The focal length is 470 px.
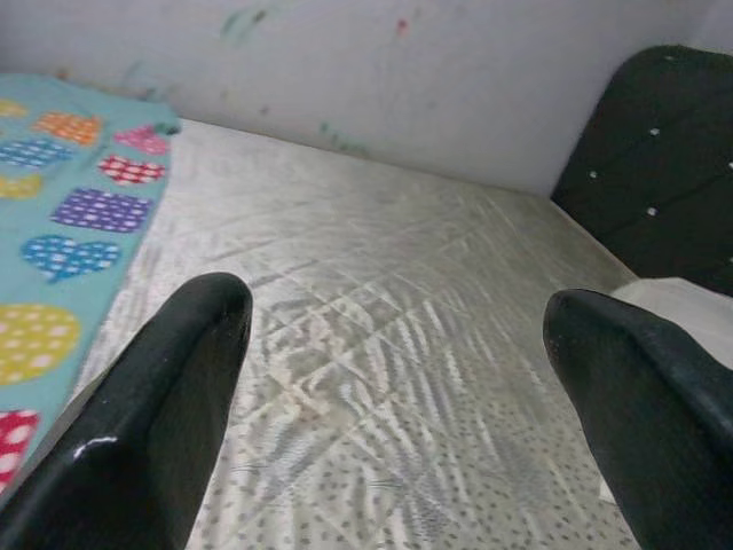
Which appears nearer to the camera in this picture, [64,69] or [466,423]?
[466,423]

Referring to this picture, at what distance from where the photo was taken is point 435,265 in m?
0.969

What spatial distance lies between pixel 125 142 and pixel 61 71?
1.266 ft

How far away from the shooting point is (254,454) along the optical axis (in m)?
0.493

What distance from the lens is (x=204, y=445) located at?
3.01 inches

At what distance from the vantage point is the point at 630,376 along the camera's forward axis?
74 mm

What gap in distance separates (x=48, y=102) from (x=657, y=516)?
4.302 ft

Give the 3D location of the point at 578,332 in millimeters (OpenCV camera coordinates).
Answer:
(40, 11, 88)

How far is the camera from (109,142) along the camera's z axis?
38.81 inches

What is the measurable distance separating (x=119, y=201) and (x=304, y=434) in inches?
22.28

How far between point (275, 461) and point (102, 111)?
98.3cm

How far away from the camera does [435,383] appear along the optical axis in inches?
26.16

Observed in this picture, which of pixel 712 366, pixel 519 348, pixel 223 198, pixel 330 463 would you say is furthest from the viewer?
pixel 223 198

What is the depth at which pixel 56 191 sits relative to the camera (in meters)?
0.785

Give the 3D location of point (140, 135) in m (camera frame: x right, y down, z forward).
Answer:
(-0.521, -0.318, 1.051)

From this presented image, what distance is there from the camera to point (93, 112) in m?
1.066

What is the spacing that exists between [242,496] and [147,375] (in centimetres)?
44.7

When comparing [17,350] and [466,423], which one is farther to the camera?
[466,423]

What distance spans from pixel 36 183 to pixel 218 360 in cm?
90.3

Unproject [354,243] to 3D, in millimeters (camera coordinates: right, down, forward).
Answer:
(-31, -65, 948)

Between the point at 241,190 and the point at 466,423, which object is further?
the point at 241,190

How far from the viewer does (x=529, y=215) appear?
55.53 inches

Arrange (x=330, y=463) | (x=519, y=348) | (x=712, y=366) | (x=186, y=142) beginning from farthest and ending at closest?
(x=186, y=142)
(x=519, y=348)
(x=330, y=463)
(x=712, y=366)
